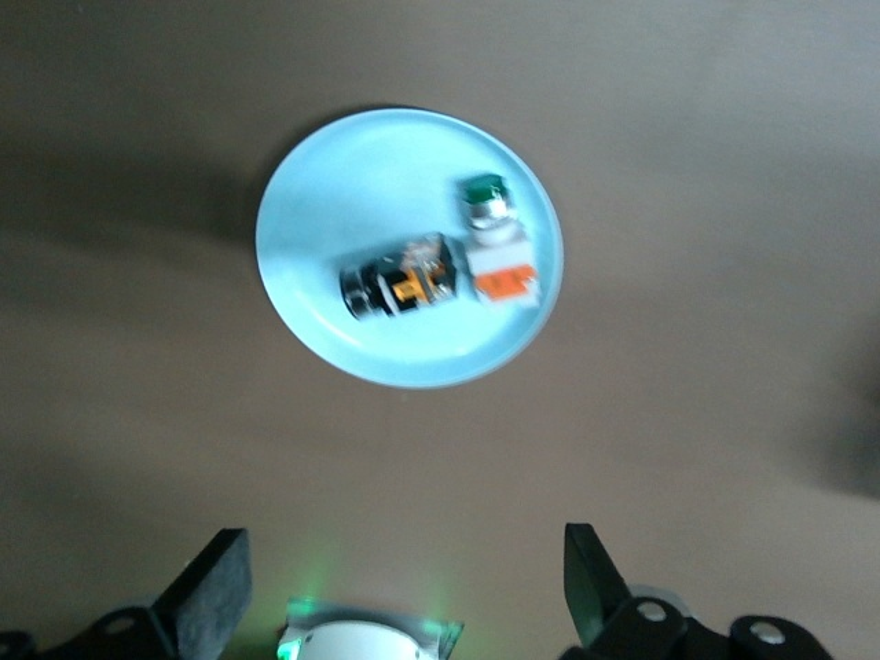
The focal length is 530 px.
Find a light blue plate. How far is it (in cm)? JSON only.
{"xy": [367, 184], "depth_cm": 31.0}
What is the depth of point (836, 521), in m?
0.47
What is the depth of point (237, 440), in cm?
43.9
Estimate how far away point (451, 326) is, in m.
0.36
